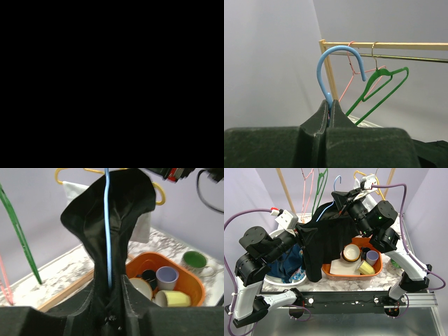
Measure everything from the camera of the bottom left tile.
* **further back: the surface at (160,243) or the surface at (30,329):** The surface at (160,243)
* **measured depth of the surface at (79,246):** 94.5 cm
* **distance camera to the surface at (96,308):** 11.1 cm
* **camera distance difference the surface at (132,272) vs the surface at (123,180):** 49.8 cm
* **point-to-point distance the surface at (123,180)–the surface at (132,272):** 52.8 cm
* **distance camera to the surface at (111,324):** 10.9 cm
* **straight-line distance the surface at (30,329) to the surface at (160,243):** 94.2 cm
